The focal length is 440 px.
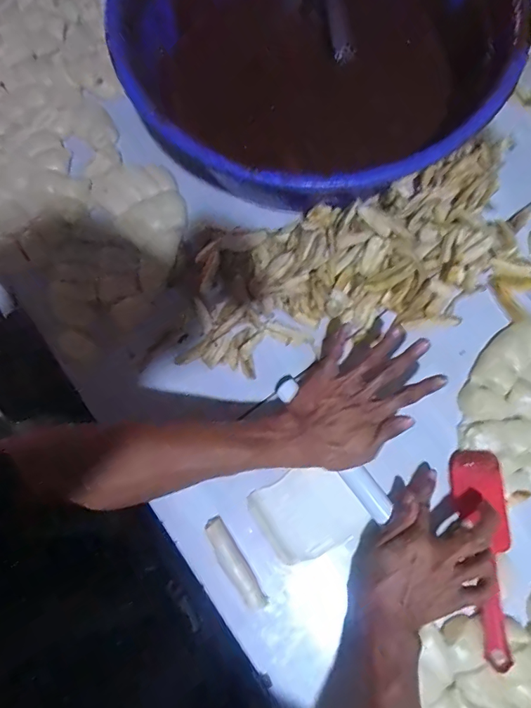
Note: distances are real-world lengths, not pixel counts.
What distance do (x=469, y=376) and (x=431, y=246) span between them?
0.157m

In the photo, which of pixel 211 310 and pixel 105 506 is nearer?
pixel 105 506

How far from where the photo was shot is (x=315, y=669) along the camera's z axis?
1.477 ft

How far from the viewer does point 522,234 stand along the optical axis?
537 mm

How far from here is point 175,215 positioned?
1.789ft

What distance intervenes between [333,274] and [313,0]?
1.114ft

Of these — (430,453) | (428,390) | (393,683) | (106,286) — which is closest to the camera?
(393,683)

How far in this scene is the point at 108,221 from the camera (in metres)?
0.547

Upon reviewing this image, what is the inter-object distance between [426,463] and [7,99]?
0.701m

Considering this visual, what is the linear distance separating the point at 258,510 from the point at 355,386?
0.561 feet

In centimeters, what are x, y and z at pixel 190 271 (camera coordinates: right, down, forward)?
(-9.0, -10.0, 53.5)

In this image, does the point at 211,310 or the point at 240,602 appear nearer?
the point at 240,602

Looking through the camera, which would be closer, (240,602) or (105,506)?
(105,506)

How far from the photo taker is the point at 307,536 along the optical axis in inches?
18.87

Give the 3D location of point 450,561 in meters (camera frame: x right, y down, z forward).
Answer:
(0.172, 0.193, 0.412)

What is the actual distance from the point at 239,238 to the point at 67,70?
0.340 meters

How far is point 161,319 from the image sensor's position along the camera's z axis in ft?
1.757

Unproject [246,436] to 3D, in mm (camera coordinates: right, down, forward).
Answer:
(-18, 76, 409)

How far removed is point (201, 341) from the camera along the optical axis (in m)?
0.523

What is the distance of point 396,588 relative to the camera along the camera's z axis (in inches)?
15.89

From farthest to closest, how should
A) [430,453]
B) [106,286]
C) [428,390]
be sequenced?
1. [106,286]
2. [430,453]
3. [428,390]

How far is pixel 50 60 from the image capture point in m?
0.605

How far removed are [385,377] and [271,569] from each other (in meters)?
0.236
